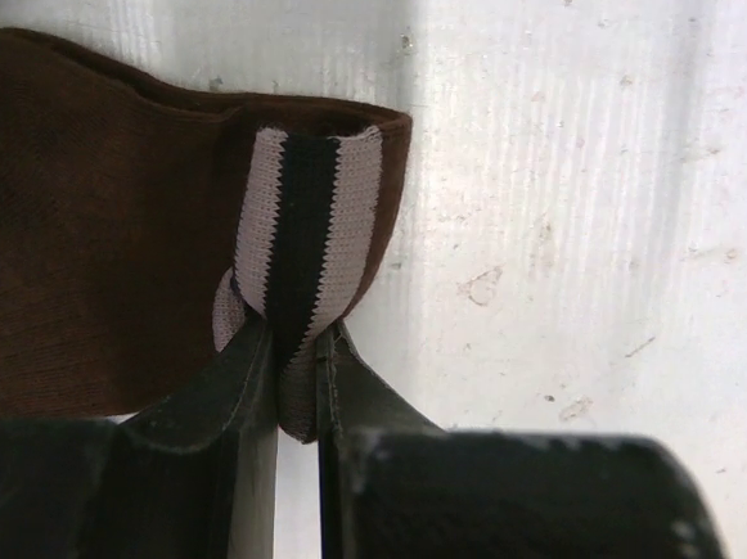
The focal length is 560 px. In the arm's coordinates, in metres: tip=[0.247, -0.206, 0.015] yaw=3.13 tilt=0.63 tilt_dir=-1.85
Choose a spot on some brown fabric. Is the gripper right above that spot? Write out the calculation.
Brown fabric: pixel (3, 262)
Where the gripper would land: (295, 309)
Gap right in the image ≈ -0.075 m
Gap up in the image ≈ 0.017 m
Image right, in the arm's axes = (cos(yaw), sin(yaw)) = (cos(3.13), sin(3.13)) = (-1.000, 0.012)
Image up, in the arm's axes = (-sin(yaw), cos(yaw)) = (-0.012, -1.000)
Move = gap right × image right + gap up × image up = -0.075 × (-1.000, 0.012) + 0.017 × (-0.012, -1.000) = (0.075, -0.018) m
Goal = tip + move = (0.247, -0.206) + (0.075, -0.018) = (0.322, -0.224) m
Length of the move = √(0.075² + (-0.018)²) = 0.077 m
Lined up (within 0.02 m)? 0.077 ≥ 0.02, so no
